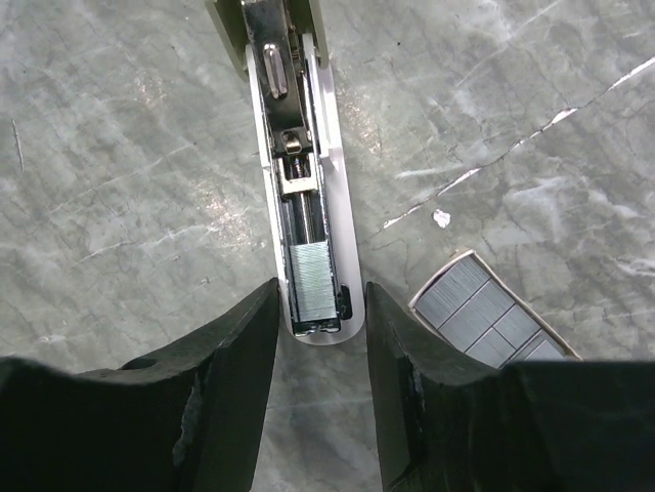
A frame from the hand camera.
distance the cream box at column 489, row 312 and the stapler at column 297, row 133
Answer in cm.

9

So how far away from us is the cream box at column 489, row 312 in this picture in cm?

14

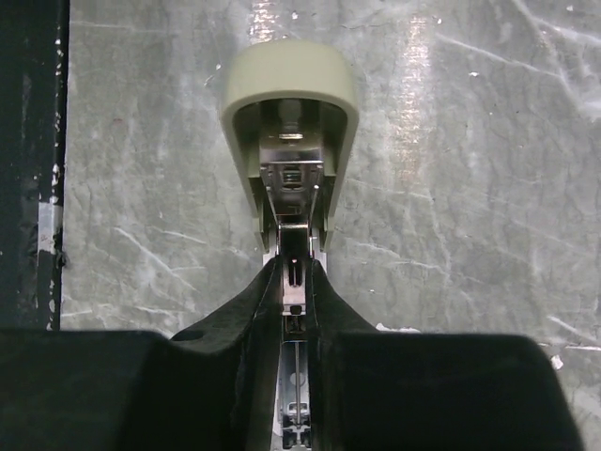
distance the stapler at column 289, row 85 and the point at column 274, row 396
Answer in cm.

9

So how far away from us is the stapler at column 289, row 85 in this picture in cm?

7

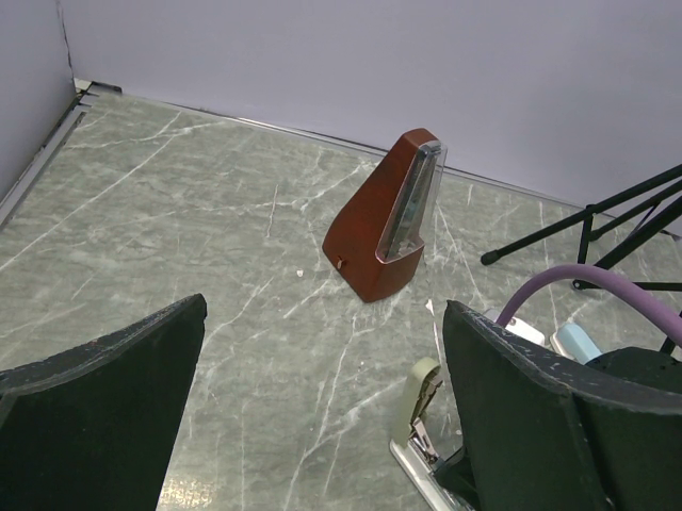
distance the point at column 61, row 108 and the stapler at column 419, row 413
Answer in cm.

65

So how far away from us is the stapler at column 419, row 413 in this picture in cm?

40

